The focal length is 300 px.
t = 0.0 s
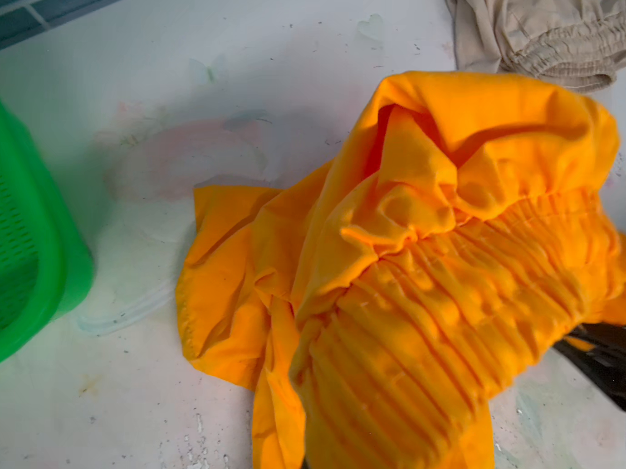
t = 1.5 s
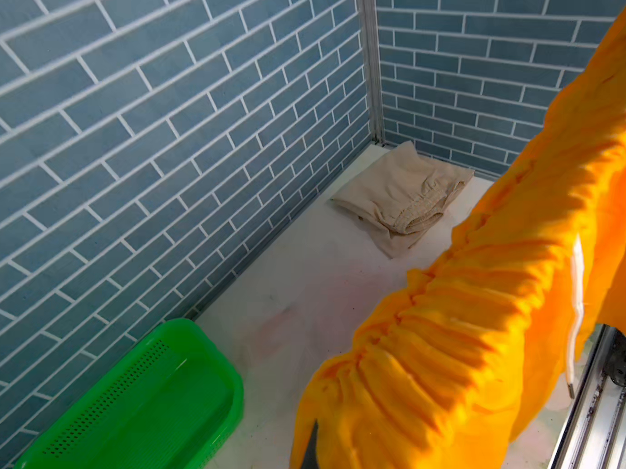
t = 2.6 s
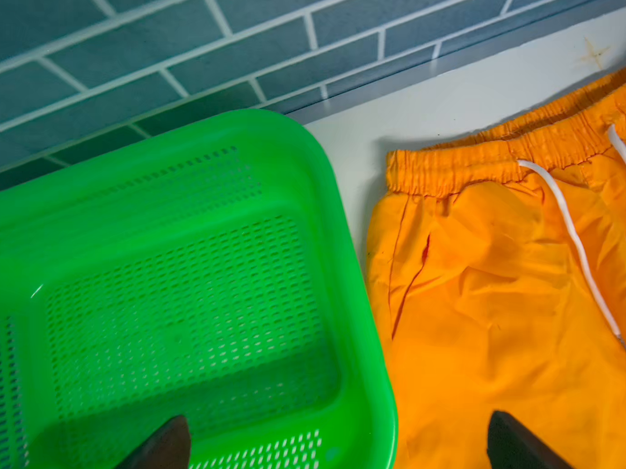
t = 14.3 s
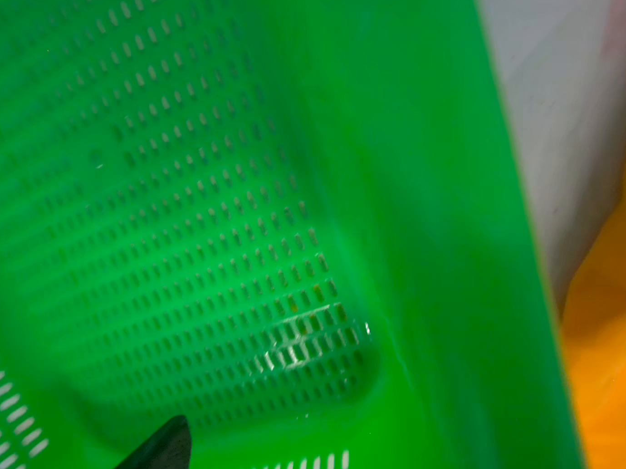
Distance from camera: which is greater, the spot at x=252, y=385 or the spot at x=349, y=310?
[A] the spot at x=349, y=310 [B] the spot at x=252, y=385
[B]
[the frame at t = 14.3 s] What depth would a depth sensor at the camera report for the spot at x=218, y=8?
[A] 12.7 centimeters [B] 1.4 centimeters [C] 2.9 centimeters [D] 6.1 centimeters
[A]
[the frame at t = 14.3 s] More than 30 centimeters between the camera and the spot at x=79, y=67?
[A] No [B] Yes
[A]
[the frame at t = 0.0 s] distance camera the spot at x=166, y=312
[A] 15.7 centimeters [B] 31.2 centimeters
[B]
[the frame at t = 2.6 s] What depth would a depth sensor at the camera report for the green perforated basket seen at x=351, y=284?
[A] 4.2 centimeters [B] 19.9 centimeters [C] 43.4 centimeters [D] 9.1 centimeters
[B]
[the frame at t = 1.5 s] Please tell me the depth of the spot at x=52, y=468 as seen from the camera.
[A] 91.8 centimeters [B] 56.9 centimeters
[B]
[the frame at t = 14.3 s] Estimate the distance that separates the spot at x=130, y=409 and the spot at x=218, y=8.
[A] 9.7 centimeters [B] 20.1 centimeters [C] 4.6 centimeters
[B]
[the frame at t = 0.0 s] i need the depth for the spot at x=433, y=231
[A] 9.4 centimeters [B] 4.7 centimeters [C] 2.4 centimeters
[A]
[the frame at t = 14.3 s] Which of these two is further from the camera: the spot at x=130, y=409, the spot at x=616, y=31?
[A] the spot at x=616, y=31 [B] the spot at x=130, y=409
[B]
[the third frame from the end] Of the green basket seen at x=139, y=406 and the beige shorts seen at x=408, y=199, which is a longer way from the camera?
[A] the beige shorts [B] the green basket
[A]
